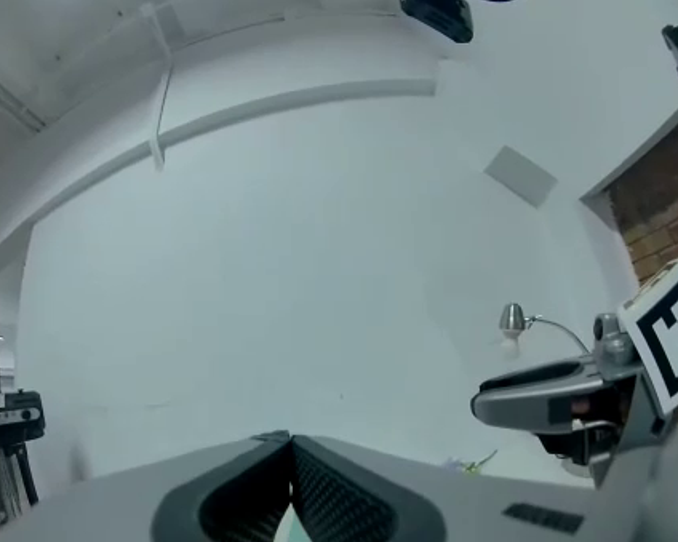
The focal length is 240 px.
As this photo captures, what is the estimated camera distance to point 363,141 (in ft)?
2.869

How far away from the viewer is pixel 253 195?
0.770 metres

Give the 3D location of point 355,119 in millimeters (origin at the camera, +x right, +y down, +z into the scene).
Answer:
(82, -598, 924)

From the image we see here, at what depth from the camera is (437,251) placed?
28.29 inches

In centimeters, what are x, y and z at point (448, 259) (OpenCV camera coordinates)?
(32.0, -3.9, 71.1)

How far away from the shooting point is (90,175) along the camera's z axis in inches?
30.95

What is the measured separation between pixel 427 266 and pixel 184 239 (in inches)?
29.98

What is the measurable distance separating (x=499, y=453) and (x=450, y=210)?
726mm

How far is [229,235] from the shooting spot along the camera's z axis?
71.3 centimetres

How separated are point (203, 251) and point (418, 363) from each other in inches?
27.83

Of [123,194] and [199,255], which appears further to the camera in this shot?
[123,194]

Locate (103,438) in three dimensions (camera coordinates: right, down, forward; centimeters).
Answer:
(-78.3, 53.7, 43.8)

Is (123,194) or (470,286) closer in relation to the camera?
(470,286)

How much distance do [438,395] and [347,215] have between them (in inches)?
22.35

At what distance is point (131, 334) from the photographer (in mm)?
580

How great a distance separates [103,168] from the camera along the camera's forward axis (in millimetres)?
803

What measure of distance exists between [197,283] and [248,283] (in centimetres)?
16.8

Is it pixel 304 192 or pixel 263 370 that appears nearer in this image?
pixel 263 370

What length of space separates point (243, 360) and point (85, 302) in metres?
0.719

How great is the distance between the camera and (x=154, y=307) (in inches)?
24.29

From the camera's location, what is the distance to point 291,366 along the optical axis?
1.892ft
